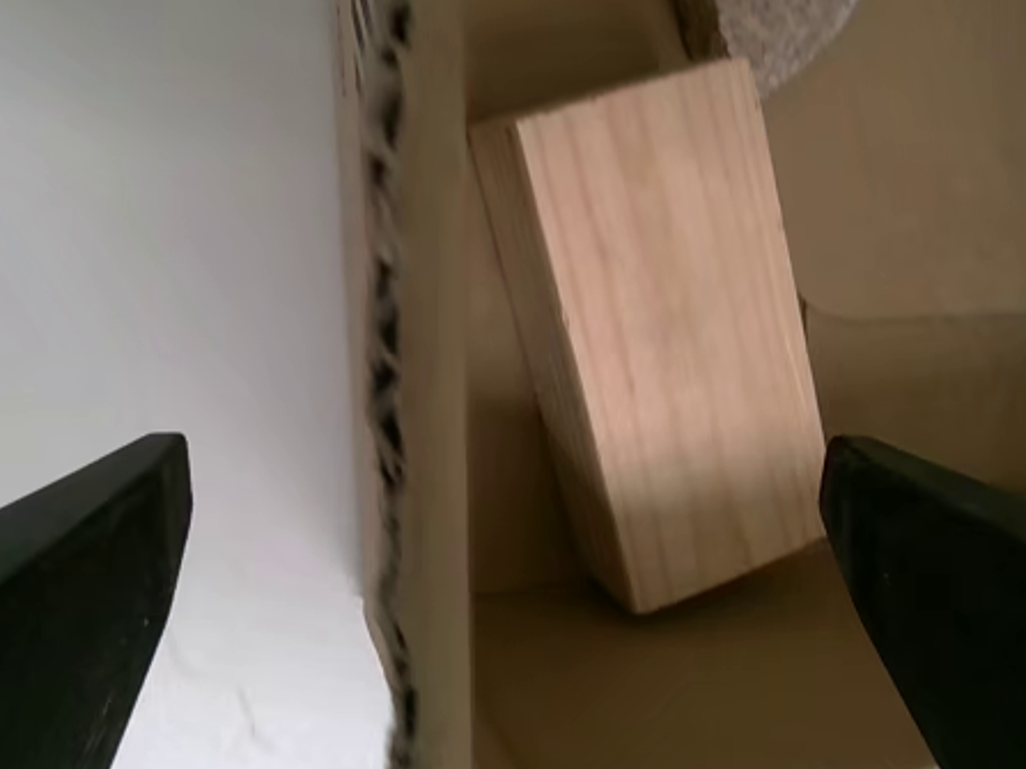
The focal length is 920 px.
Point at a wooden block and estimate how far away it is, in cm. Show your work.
Position in the image: (634, 200)
Edges: (607, 94), (734, 574)
Span in the image = sqrt((734 - 607)^2 + (574 - 94)^2) = 497 px
Physical span: about 11.7 cm
Depth = focal length * physical span / span in the image = 920 * 11.7 / 497 = 21.7 cm
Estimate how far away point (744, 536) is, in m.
0.22
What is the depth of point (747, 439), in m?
0.22
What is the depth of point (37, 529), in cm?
7.9
